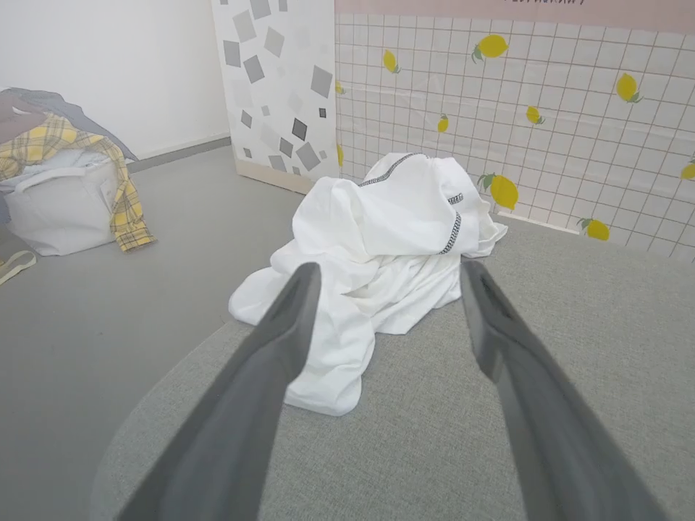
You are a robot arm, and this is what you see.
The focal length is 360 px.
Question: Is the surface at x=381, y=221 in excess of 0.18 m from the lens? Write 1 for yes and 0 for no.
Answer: 1

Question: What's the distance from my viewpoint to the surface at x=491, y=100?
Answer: 0.883 m

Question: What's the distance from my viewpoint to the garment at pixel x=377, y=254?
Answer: 0.332 m

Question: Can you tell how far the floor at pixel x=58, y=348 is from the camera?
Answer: 0.804 m

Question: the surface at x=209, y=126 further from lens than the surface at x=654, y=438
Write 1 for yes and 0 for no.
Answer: 1

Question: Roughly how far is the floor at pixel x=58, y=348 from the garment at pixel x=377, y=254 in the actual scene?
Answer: 0.833 m

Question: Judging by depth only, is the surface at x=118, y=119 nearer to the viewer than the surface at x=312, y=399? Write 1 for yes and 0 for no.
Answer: 0

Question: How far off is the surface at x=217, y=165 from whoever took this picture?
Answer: 1.733 m

